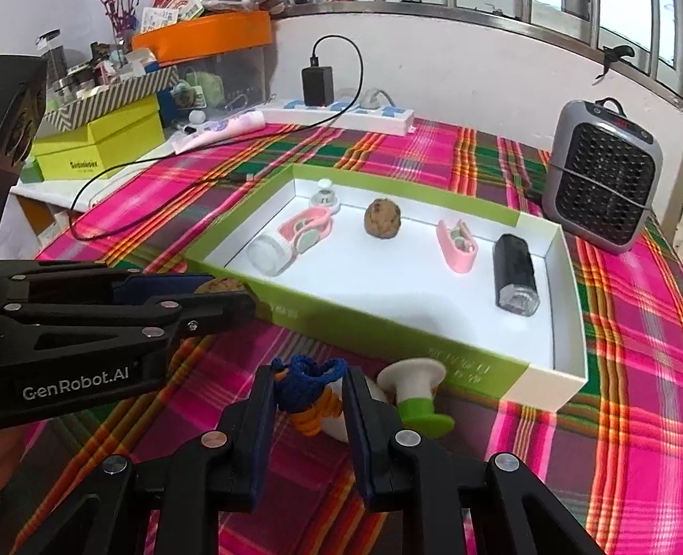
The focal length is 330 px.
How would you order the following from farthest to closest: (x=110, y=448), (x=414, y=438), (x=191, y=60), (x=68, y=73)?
(x=68, y=73) > (x=191, y=60) > (x=110, y=448) > (x=414, y=438)

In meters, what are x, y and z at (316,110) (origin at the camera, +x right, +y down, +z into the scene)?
(-0.033, -0.257, 0.464)

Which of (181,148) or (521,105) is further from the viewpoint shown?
(521,105)

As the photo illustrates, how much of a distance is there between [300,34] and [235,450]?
0.74m

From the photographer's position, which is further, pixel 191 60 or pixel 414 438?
pixel 191 60

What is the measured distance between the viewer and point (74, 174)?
1.330 ft

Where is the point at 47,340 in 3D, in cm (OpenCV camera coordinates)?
(-8.0, 1.7, 6.3)

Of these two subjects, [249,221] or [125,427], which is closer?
[125,427]

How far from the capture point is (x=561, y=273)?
200 millimetres

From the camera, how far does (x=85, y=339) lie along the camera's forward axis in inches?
2.84

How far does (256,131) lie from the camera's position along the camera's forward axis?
469 mm

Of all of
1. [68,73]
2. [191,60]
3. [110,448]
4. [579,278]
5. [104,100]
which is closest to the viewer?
[110,448]

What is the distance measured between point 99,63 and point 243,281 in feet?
3.25

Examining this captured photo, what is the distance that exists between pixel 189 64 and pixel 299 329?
0.58m

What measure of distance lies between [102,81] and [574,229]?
1.11 m

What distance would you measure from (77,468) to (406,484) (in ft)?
0.58

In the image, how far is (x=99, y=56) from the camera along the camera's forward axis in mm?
612

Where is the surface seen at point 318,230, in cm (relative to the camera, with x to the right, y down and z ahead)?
(-1.7, -3.6, 24.8)

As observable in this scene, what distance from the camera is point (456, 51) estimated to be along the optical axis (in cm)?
47.7

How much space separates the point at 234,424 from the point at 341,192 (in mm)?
236

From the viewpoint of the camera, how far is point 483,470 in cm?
6.9

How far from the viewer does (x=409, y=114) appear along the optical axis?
0.45m

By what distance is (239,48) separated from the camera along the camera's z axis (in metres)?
0.48
